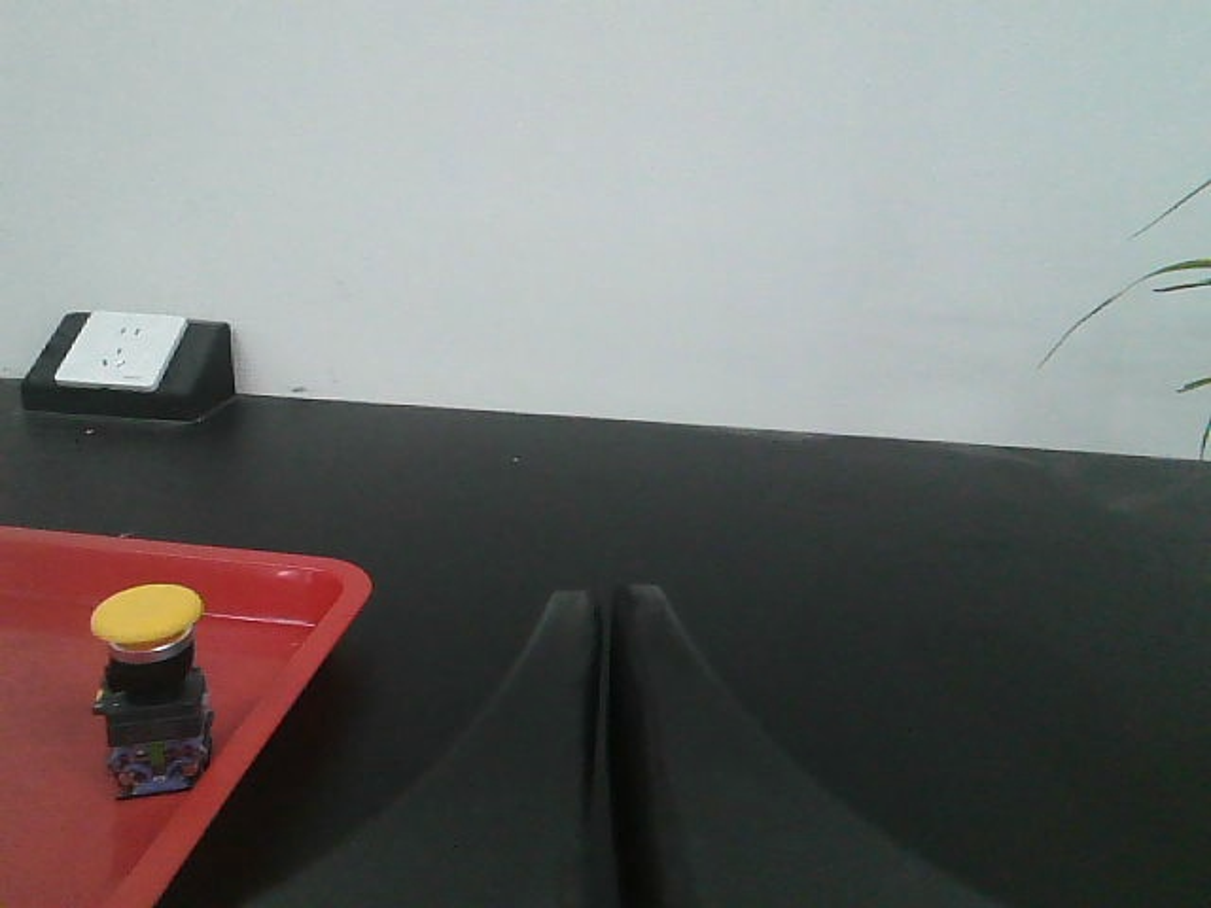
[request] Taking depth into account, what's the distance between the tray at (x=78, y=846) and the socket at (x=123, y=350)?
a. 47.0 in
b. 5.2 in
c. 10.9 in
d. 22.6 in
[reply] d.
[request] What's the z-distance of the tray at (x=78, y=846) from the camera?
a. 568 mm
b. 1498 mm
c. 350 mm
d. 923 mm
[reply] c.
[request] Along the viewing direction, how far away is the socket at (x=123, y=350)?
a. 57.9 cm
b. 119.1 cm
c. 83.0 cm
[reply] c.
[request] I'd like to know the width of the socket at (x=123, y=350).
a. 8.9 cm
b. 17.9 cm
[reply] a.
